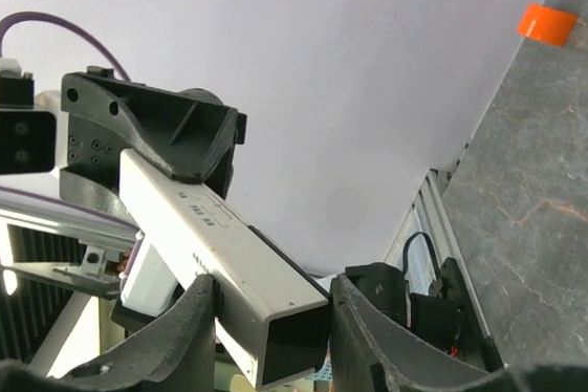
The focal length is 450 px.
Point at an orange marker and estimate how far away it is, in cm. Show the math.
Pixel: (547, 24)
Endpoints: (522, 18), (570, 31)
Span in pixels = √((570 − 522)² + (31 − 18)²) = 50 px
True span ≈ 5.0 cm
Depth = focal length × true span / span in pixels = 450 × 5.0 / 50 = 45.0 cm
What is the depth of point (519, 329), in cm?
44.7
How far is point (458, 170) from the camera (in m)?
0.666
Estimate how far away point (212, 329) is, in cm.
10.9
